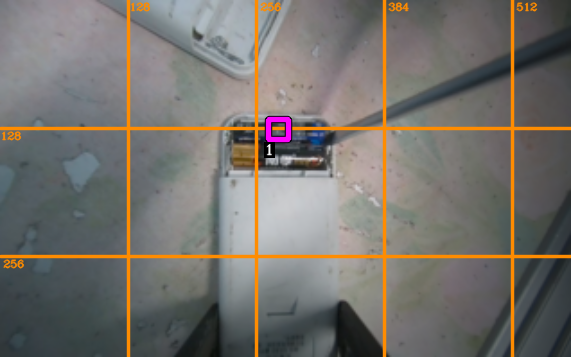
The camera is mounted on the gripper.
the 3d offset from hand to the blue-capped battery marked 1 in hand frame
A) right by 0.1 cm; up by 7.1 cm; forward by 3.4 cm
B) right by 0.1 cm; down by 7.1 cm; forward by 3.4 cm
A) right by 0.1 cm; up by 7.1 cm; forward by 3.4 cm
